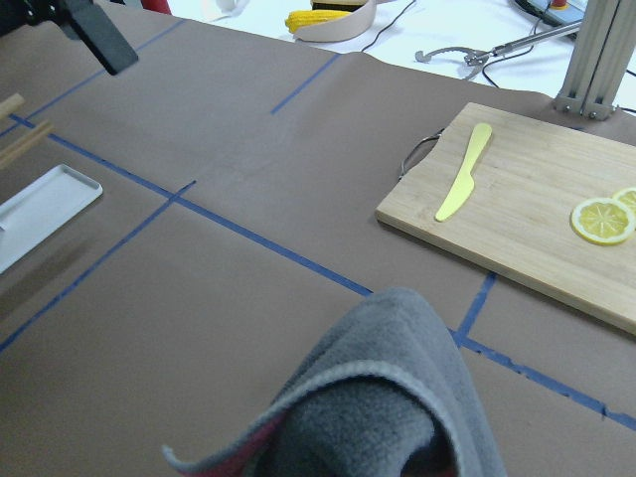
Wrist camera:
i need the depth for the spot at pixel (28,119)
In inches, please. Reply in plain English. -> 31.5 inches, roughly.
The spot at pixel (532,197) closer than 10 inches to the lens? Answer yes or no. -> no
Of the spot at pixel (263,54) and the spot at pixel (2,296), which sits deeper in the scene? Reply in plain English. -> It's the spot at pixel (263,54).
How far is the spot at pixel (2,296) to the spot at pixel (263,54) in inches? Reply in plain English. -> My estimate is 22.5 inches.
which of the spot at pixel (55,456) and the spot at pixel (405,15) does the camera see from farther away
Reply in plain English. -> the spot at pixel (405,15)
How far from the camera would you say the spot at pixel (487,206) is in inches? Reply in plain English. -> About 19.9 inches from the camera.
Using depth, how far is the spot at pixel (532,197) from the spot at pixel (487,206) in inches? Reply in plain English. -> Looks like 2.0 inches.
